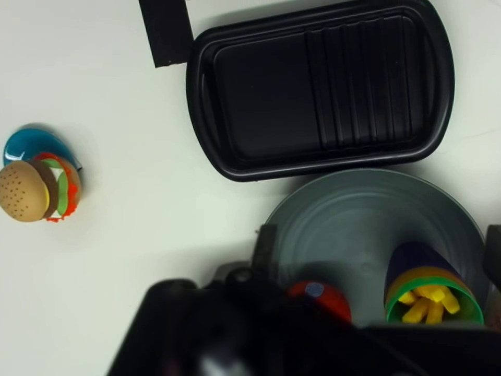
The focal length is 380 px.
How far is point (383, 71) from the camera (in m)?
0.378
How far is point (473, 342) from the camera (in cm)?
9.1
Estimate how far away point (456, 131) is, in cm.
38.7
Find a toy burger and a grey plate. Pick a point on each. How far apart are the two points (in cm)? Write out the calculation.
Toy burger: pixel (38, 184), depth ≈ 40.5 cm
Grey plate: pixel (363, 210), depth ≈ 42.4 cm
Gap in the image plane ≈ 34.7 cm
Depth gap = 42.4 - 40.5 = 1.9 cm
Straight-line distance = √(gap in the image plane² + depth gap²) = √(34.7² + 1.9²) = 34.8 cm
